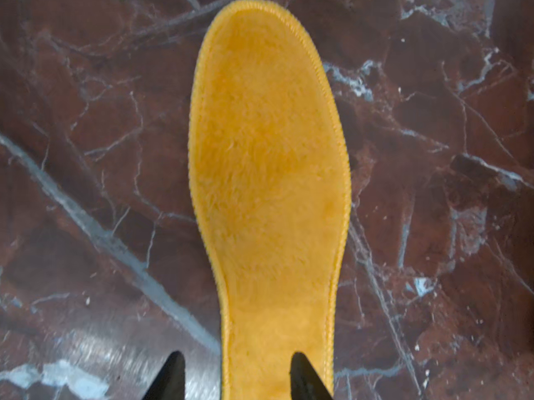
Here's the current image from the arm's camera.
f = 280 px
(1) Is the closest approach of the TCP's axis to the yellow insole near column 269, row 157 within 3 cm? Yes or no?
Solution: No
(2) After a 3.1 cm push forward along its pointing axis, is the end effector still shy of the yellow insole near column 269, row 157? Yes or no?
Solution: Yes
